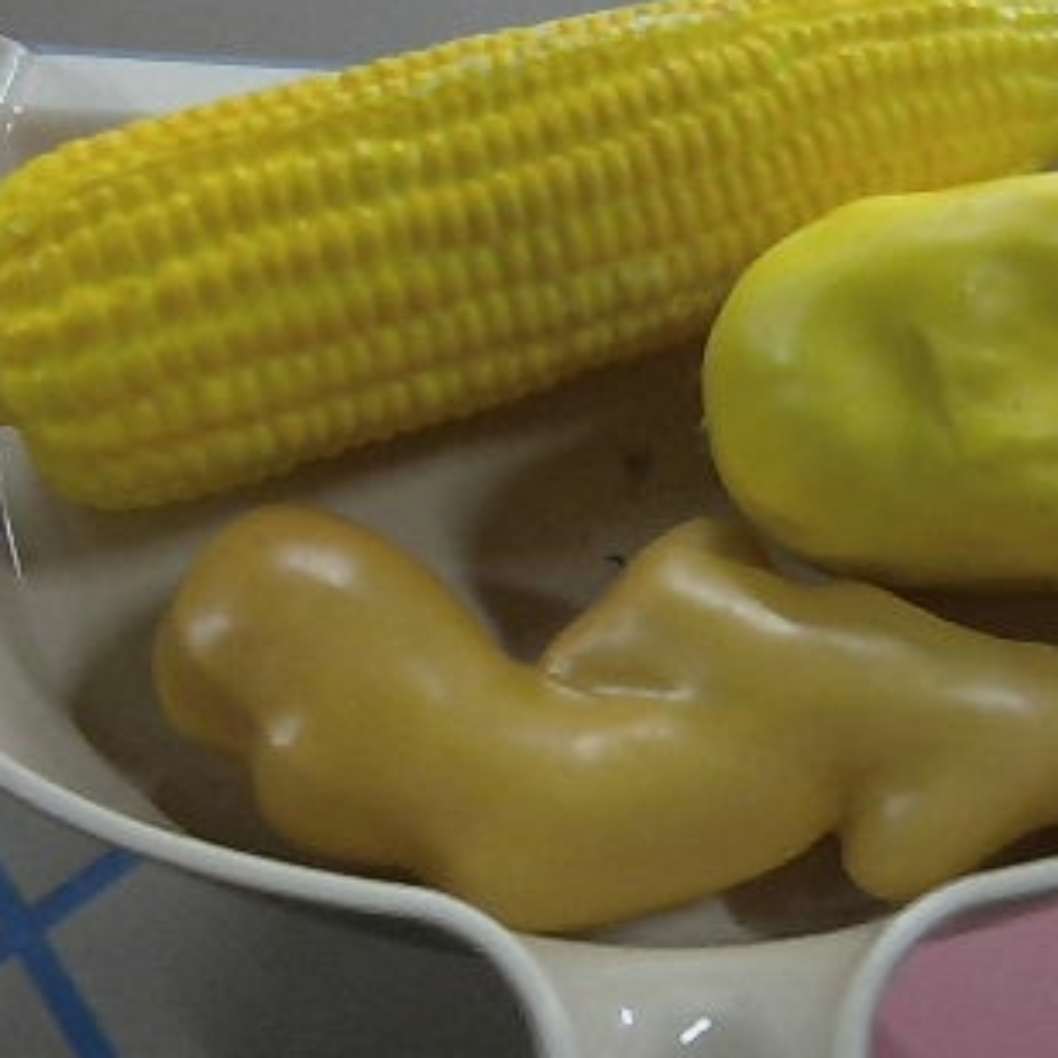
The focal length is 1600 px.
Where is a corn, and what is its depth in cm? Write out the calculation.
Pixel: (235, 290)
Edges: (505, 32), (609, 363)
Span in pixels = √((609 - 505)² + (363 - 32)²) = 347 px
True span ≈ 4.5 cm
Distance = focal length · true span / span in pixels = 1600 · 4.5 / 347 = 20.7 cm
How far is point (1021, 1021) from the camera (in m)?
0.434
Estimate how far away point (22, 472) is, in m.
0.216
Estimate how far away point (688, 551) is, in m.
0.194
